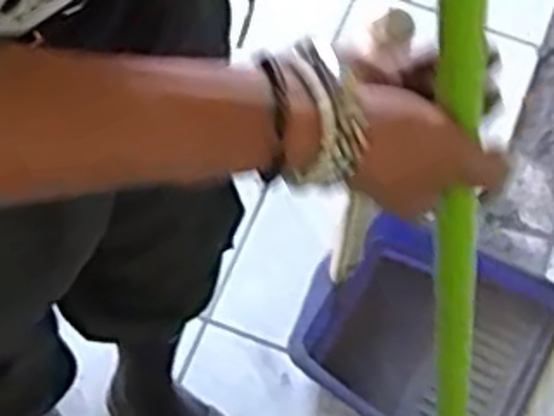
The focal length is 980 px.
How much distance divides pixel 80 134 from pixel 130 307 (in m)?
0.494

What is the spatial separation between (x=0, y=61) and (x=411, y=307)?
3.100ft

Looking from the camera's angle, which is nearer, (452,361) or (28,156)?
(28,156)

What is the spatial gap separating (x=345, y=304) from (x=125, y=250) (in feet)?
1.632

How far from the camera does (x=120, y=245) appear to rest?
2.637 ft

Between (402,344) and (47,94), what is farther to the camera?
(402,344)

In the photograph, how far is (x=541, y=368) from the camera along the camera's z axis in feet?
4.117

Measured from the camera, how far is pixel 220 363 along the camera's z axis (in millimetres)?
1248

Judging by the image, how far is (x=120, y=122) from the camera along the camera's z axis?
389 millimetres

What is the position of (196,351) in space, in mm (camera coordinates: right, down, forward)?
(-102, 182, 1244)

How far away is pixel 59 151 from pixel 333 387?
34.32 inches

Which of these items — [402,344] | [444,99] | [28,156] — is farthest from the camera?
[402,344]

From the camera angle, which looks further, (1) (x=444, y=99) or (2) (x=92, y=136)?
(1) (x=444, y=99)

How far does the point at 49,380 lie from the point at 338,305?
1.634 feet

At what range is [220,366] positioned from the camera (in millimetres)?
1243

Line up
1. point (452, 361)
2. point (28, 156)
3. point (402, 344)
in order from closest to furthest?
point (28, 156), point (452, 361), point (402, 344)

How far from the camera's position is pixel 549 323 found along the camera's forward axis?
4.191 feet

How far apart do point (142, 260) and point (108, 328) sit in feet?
0.291

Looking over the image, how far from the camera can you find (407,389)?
121.2cm

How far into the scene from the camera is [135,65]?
40.3 centimetres

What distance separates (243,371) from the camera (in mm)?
1249

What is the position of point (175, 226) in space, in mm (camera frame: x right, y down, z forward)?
(-84, 15, 812)

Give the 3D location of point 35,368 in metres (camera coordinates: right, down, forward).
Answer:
(-0.191, 0.127, 0.782)
